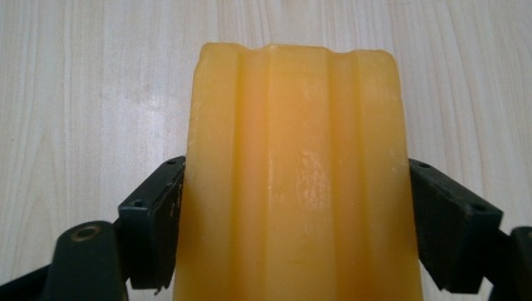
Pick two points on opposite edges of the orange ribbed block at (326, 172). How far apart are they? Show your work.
True size ≈ 6.6 cm
Edge pixels: (186, 172), (408, 172)
Size in pixels = 408 − 186 = 222 px
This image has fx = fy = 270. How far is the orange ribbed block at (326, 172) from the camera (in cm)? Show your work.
Distance from the camera = focal length × true size ÷ size in pixels = 270 × 6.6 ÷ 222 = 8.0 cm
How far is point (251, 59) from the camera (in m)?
0.09
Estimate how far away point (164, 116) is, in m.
0.19
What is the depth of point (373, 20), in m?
0.21
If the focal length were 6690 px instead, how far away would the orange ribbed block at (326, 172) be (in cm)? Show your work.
Distance from the camera = focal length × true size ÷ size in pixels = 6690 × 6.6 ÷ 222 = 198.9 cm
